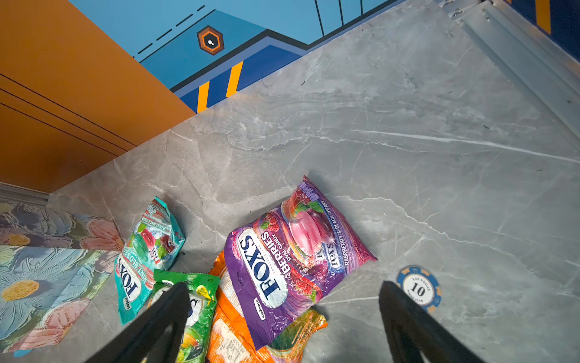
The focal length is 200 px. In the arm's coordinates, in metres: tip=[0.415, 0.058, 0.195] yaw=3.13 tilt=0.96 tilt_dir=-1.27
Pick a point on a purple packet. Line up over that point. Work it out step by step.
Purple packet: pixel (291, 261)
Spot straight below the gripper: (339, 281)
Gap right in the image ≈ -0.051 m
Gap up in the image ≈ 0.021 m
Image right, in the arm's axes = (cos(yaw), sin(yaw)) = (cos(3.13), sin(3.13)) = (-1.000, 0.012)
Image up, in the arm's axes = (-sin(yaw), cos(yaw)) = (-0.012, -1.000)
Move = gap right · image right + gap up · image up = -0.051 · (-1.000, 0.012) + 0.021 · (-0.012, -1.000) = (0.051, -0.022) m
Goal = tip + move = (0.415, 0.058) + (0.051, -0.022) = (0.466, 0.036) m
Length of the move = √(0.051² + (-0.022)²) = 0.056 m
Lined up before the move (within 0.02 m)? 0.056 ≥ 0.02, so no
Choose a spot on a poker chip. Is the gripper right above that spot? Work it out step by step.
Poker chip: pixel (418, 288)
Spot straight below the gripper: (339, 281)
Gap right in the image ≈ 0.080 m
Gap up in the image ≈ -0.006 m
Image right, in the arm's axes = (cos(yaw), sin(yaw)) = (cos(3.13), sin(3.13)) = (-1.000, 0.012)
Image up, in the arm's axes = (-sin(yaw), cos(yaw)) = (-0.012, -1.000)
Move = gap right · image right + gap up · image up = 0.080 · (-1.000, 0.012) + (-0.006) · (-0.012, -1.000) = (-0.080, 0.007) m
Goal = tip + move = (0.415, 0.058) + (-0.080, 0.007) = (0.335, 0.065) m
Length of the move = √((-0.080)² + 0.007²) = 0.080 m
Lined up (within 0.02 m)? 0.080 ≥ 0.02, so no
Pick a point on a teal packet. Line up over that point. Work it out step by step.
Teal packet: pixel (141, 261)
Spot straight below the gripper: (339, 281)
Gap right in the image ≈ -0.335 m
Gap up in the image ≈ 0.029 m
Image right, in the arm's axes = (cos(yaw), sin(yaw)) = (cos(3.13), sin(3.13)) = (-1.000, 0.012)
Image up, in the arm's axes = (-sin(yaw), cos(yaw)) = (-0.012, -1.000)
Move = gap right · image right + gap up · image up = -0.335 · (-1.000, 0.012) + 0.029 · (-0.012, -1.000) = (0.335, -0.033) m
Goal = tip + move = (0.415, 0.058) + (0.335, -0.033) = (0.750, 0.025) m
Length of the move = √(0.335² + (-0.033)²) = 0.337 m
Lined up before the move (within 0.02 m)? 0.337 ≥ 0.02, so no
